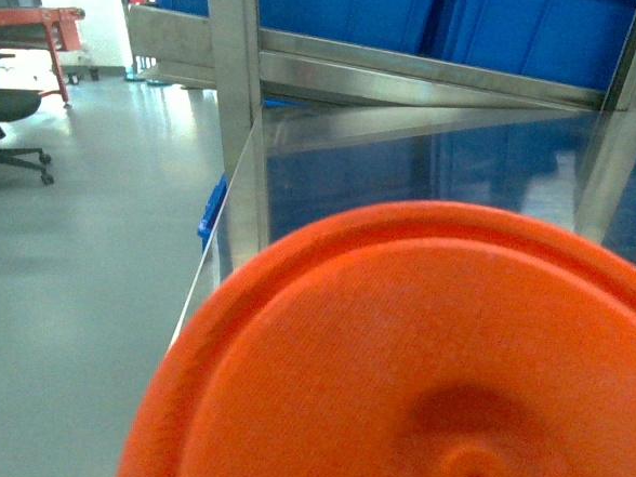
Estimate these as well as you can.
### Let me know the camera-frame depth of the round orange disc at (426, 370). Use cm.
6.5 cm

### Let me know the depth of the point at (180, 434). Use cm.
6.4 cm

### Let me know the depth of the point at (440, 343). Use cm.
6.6 cm

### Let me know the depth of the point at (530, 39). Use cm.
71.8 cm

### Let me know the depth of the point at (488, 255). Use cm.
6.9 cm

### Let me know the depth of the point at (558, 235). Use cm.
7.2 cm

